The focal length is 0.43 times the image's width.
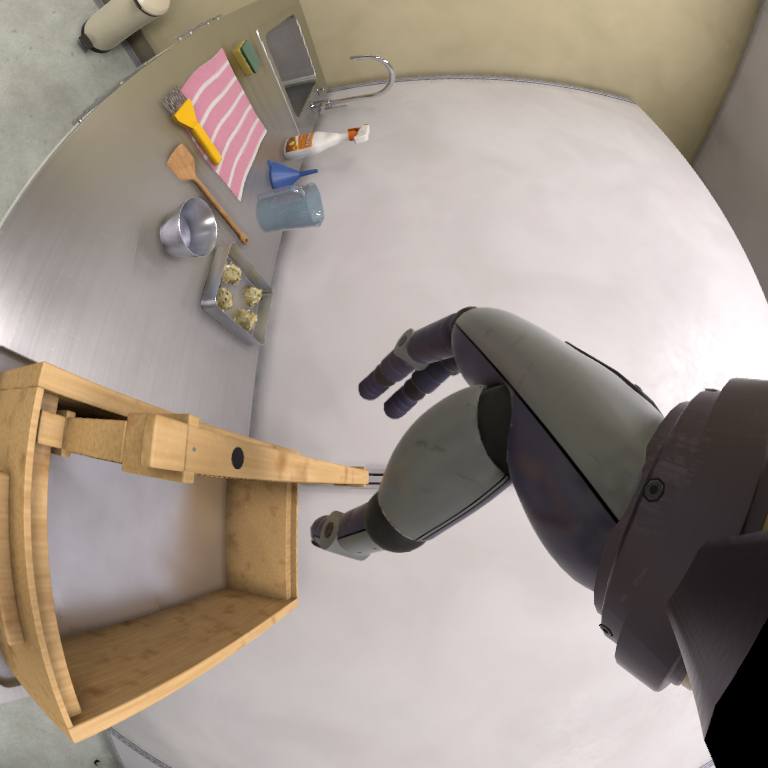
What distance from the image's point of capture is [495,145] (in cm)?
90.1

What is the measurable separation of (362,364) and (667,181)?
1364 millimetres

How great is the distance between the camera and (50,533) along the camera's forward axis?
20.7 cm

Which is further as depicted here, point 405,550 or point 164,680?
point 164,680

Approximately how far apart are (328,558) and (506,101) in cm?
175.5

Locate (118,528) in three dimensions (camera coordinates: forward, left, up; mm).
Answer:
(315, 356, -194)

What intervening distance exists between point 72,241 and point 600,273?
1055mm

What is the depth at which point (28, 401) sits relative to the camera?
0.137 meters

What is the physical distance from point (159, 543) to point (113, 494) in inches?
4.72

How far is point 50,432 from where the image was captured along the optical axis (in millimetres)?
148

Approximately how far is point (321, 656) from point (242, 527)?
1.132 ft

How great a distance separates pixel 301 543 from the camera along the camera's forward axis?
0.629 m

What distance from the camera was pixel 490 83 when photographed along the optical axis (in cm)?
107.3

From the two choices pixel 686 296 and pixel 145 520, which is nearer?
pixel 145 520

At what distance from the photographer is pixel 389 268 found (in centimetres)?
79.2

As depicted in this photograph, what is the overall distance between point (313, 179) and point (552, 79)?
4.727 ft

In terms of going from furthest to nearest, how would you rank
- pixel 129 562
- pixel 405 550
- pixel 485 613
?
pixel 485 613 > pixel 129 562 > pixel 405 550

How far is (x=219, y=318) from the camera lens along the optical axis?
57.4 centimetres

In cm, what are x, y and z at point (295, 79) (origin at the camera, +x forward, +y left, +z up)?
(101.8, 40.2, 138.3)

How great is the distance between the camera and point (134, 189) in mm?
336

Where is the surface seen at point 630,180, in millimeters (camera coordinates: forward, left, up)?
(790, -876, 724)

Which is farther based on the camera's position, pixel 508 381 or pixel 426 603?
pixel 426 603

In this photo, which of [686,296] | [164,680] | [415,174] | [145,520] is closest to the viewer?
[164,680]
